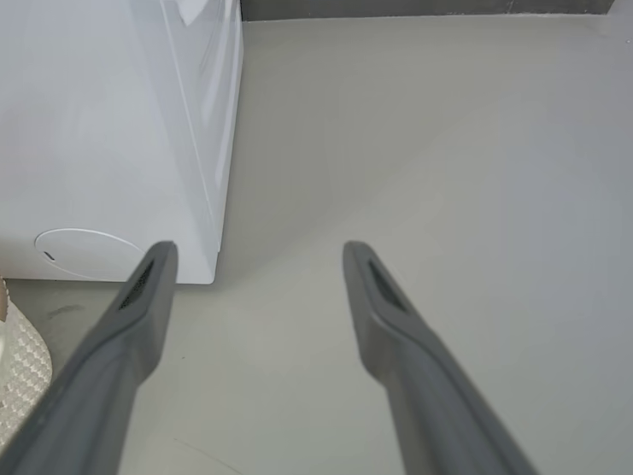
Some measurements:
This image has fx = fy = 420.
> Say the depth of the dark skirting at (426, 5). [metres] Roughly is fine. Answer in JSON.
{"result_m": 0.81}
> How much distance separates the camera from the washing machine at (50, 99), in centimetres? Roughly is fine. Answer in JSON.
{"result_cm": 23}
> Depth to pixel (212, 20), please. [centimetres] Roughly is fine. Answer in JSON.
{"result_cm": 43}
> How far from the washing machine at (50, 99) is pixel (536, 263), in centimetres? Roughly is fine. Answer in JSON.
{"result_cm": 52}
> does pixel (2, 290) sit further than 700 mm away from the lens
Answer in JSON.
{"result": false}
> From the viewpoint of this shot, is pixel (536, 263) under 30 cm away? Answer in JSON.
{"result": false}
